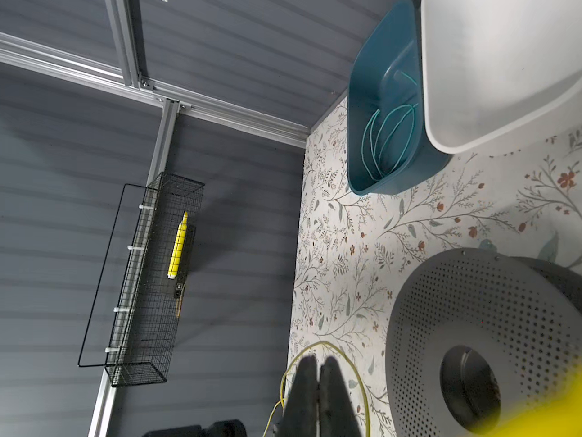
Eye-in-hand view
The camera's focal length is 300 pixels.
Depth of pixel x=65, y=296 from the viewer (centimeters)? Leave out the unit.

68.9

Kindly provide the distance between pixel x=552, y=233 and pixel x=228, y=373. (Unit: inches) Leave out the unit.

28.7

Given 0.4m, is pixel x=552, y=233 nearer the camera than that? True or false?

True

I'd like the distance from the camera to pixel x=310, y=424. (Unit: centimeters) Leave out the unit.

7.0

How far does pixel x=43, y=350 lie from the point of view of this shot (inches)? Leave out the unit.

26.2

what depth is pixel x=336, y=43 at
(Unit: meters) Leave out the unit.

0.585

